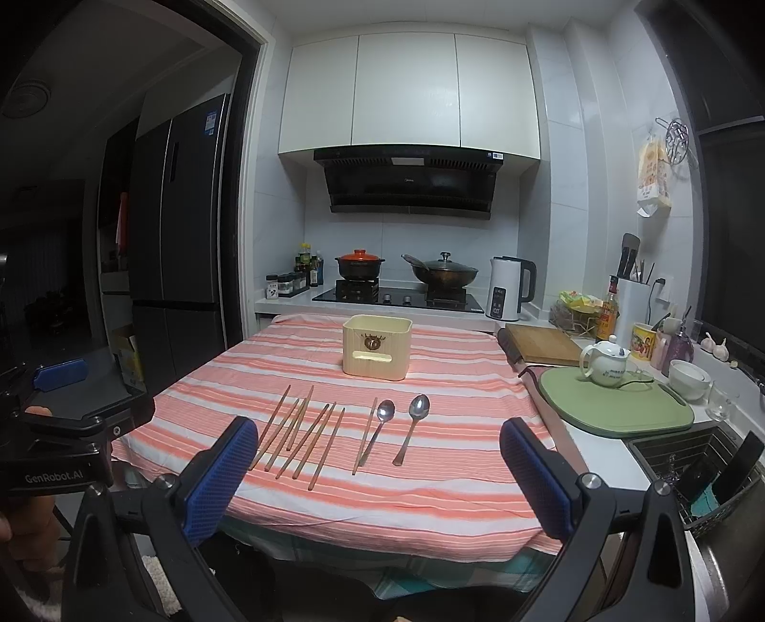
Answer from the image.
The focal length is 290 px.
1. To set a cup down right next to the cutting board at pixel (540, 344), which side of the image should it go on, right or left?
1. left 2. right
2
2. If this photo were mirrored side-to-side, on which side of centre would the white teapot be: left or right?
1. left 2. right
1
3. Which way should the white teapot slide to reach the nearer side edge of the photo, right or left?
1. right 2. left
1
